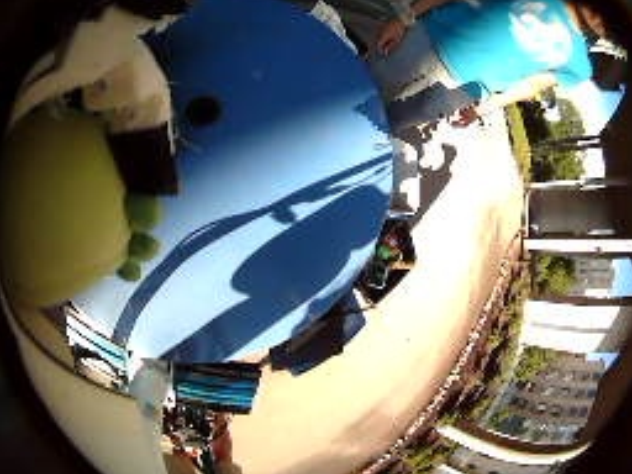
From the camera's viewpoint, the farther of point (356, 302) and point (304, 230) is point (356, 302).
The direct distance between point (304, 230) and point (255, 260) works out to 12.4 cm.
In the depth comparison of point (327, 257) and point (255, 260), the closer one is point (255, 260).
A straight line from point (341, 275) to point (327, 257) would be 6.4 cm long.
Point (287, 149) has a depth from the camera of 38.1 cm.
